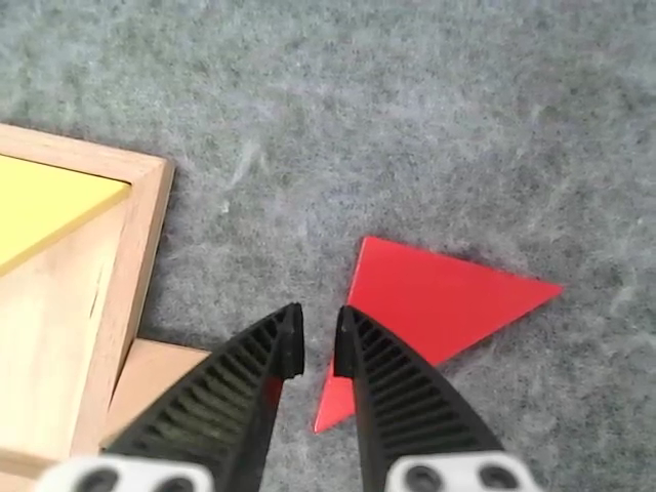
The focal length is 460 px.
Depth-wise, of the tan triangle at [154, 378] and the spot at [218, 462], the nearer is the spot at [218, 462].
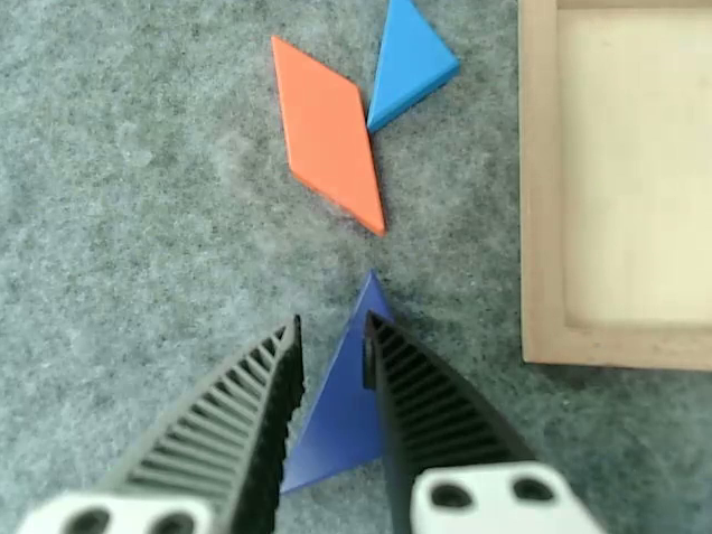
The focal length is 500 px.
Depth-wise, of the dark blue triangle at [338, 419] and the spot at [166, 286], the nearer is the dark blue triangle at [338, 419].
